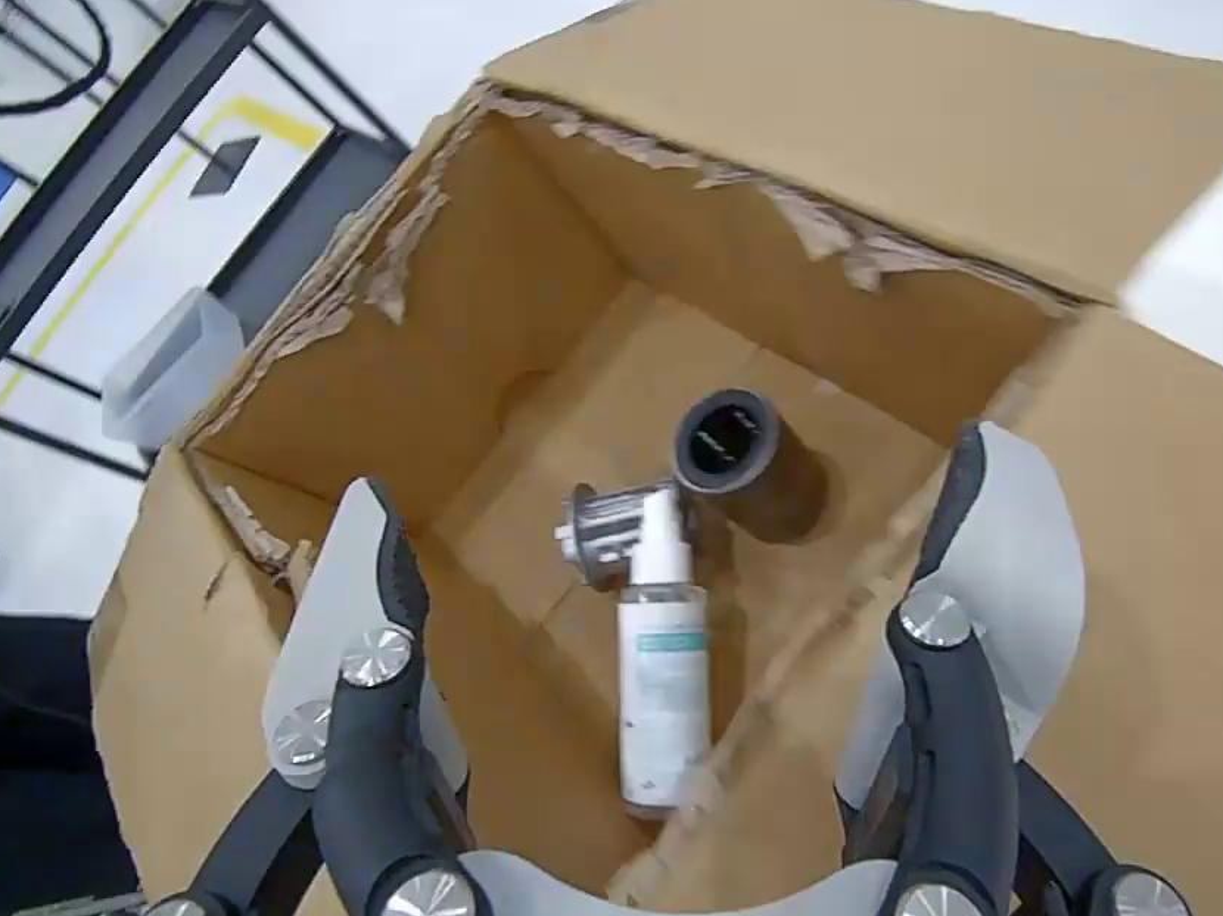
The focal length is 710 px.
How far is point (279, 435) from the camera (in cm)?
34.5
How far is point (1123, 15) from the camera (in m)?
1.182
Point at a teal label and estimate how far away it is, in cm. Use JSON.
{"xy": [660, 682], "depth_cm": 30.3}
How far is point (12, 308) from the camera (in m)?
0.945
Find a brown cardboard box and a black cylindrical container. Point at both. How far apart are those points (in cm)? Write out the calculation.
Brown cardboard box: at (753, 277), depth: about 31.1 cm
Black cylindrical container: at (753, 464), depth: about 29.4 cm
Offset across the image: about 8.2 cm
Depth offset = 31.1 - 29.4 = 1.7 cm
Distance = sqrt(offset across the image^2 + depth offset^2) = sqrt(8.2^2 + 1.7^2) = 8.4 cm
